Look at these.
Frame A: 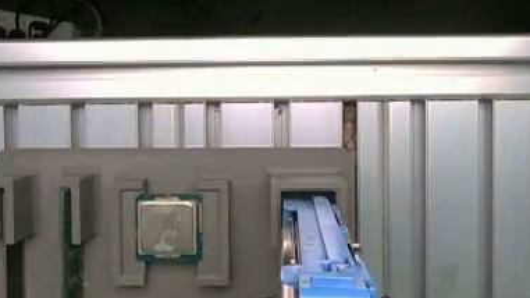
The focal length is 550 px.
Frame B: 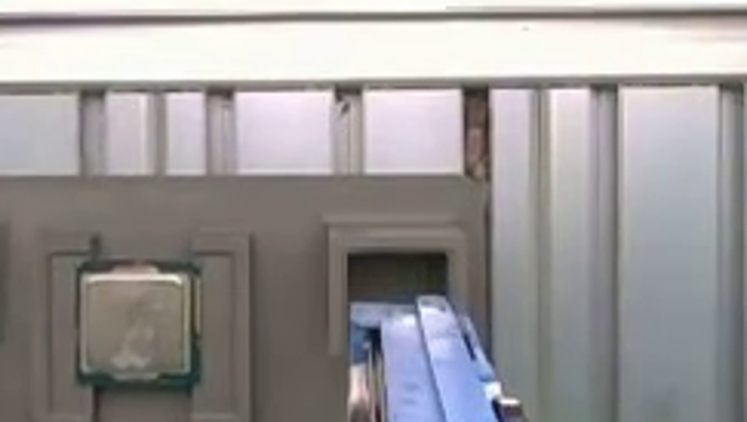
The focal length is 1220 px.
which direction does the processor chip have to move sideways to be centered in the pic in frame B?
right
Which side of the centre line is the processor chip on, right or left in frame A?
left
